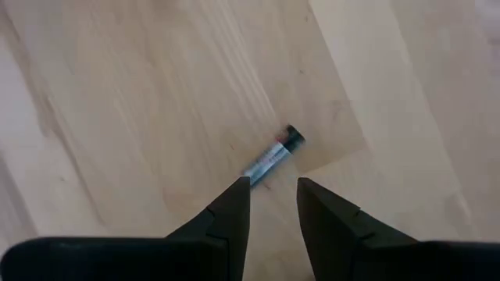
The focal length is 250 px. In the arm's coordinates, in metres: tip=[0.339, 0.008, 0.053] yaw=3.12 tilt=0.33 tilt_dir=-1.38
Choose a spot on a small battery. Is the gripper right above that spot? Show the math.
Small battery: at (291, 139)
Spot straight below the gripper: (274, 167)
Offset right in the picture ≈ 0.011 m
Offset up in the picture ≈ 0.018 m
Picture right, in the arm's axes = (cos(yaw), sin(yaw)) = (cos(3.12), sin(3.12)) = (-1.000, 0.022)
Picture up, in the arm's axes = (-sin(yaw), cos(yaw)) = (-0.022, -1.000)
Move = offset right · picture right + offset up · picture up = 0.011 · (-1.000, 0.022) + 0.018 · (-0.022, -1.000) = (-0.011, -0.018) m
Target = tip + move = (0.339, 0.008) + (-0.011, -0.018) = (0.328, -0.010) m
Distance to move = √((-0.011)² + (-0.018)²) = 0.021 m
Lined up (within 0.02 m)? 0.021 ≥ 0.02, so no
